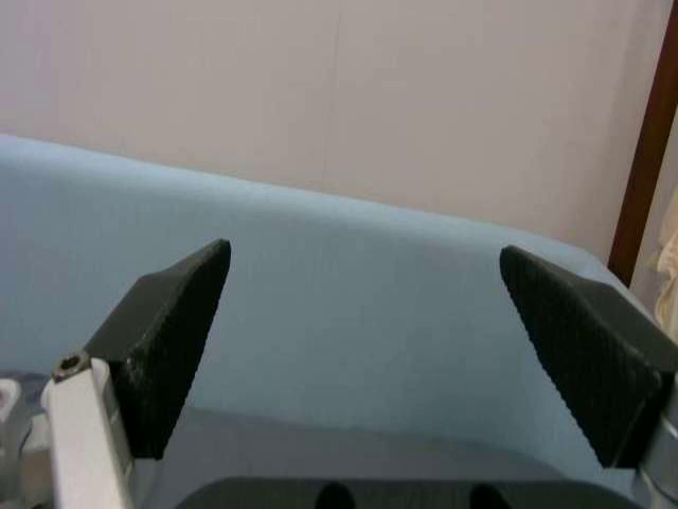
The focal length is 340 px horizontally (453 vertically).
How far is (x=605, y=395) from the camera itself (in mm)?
83

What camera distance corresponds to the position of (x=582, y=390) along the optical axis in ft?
0.298

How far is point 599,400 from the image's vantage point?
86 mm

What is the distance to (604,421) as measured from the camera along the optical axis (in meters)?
0.084

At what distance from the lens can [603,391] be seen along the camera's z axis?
0.276 feet
